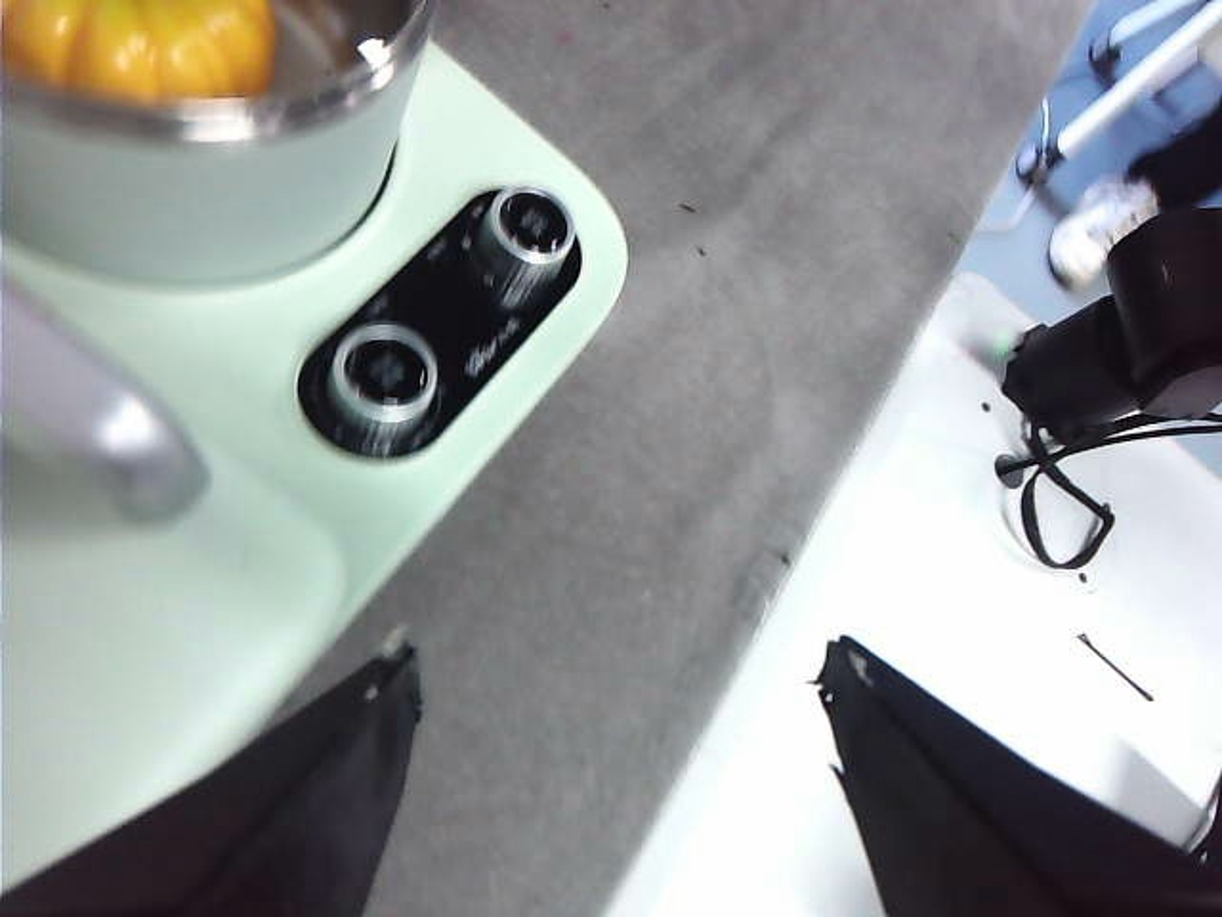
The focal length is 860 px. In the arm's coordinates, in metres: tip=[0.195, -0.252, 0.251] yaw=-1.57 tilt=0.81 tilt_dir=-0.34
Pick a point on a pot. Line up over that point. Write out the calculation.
Pot: at (201, 190)
Going straight down, the gripper lands at: (427, 766)
Error right in the image: about -0.088 m
Error up in the image: about 0.136 m
Image right, in the arm's axes = (cos(yaw), sin(yaw)) = (cos(-1.57), sin(-1.57)) = (0.001, -1.000)
Image up, in the arm's axes = (-sin(yaw), cos(yaw)) = (1.000, 0.001)
Move = error right * image right + error up * image up = -0.088 * (0.001, -1.000) + 0.136 * (1.000, 0.001) = (0.136, 0.088) m
Goal = tip + move = (0.195, -0.252) + (0.136, 0.088) = (0.331, -0.164) m
Length of the move = sqrt(0.136^2 + 0.088^2) = 0.162 m
Already lined up (within 0.02 m)? 0.162 >= 0.02, so no
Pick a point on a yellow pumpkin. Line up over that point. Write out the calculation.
Yellow pumpkin: at (149, 52)
Going straight down, the gripper lands at: (427, 766)
Error right in the image: about -0.109 m
Error up in the image: about 0.181 m
Image right, in the arm's axes = (cos(yaw), sin(yaw)) = (cos(-1.57), sin(-1.57)) = (0.001, -1.000)
Image up, in the arm's axes = (-sin(yaw), cos(yaw)) = (1.000, 0.001)
Move = error right * image right + error up * image up = -0.109 * (0.001, -1.000) + 0.181 * (1.000, 0.001) = (0.181, 0.109) m
Goal = tip + move = (0.195, -0.252) + (0.181, 0.109) = (0.376, -0.143) m
Length of the move = sqrt(0.181^2 + 0.109^2) = 0.211 m
Already lined up (within 0.02 m)? 0.211 >= 0.02, so no
